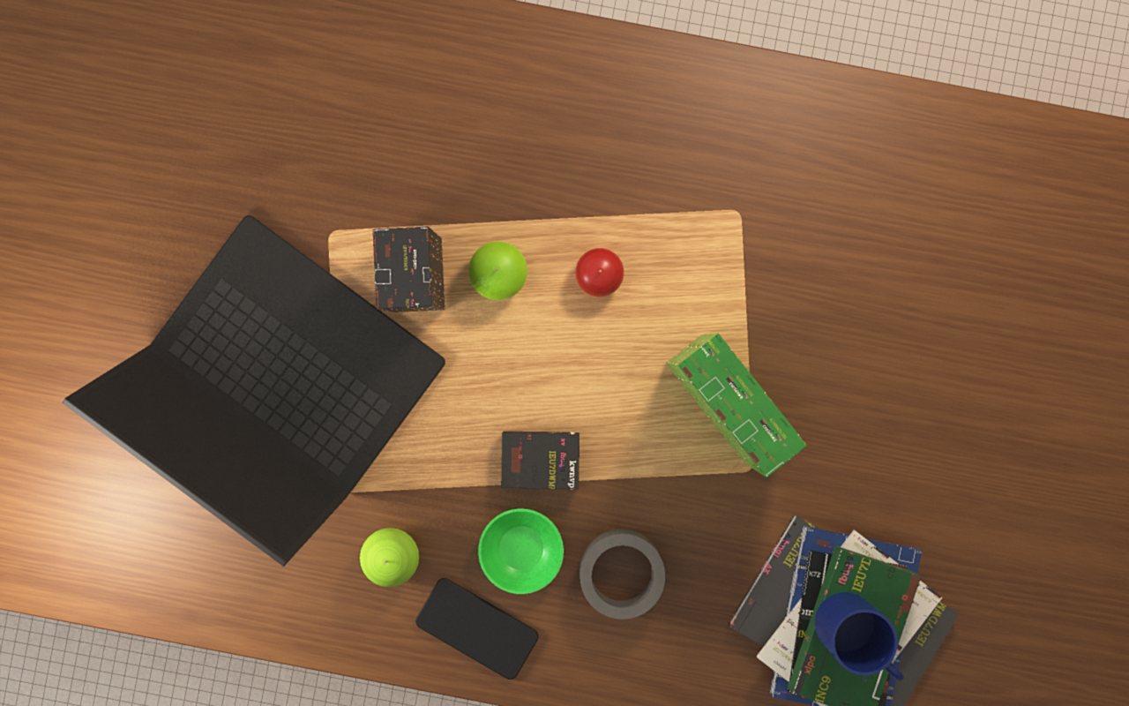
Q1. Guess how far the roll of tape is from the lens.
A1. It's about 5.8 ft away.

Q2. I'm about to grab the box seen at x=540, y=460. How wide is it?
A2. Approximately 0.3 ft.

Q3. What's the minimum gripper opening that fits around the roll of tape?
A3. Close to 0.3 ft.

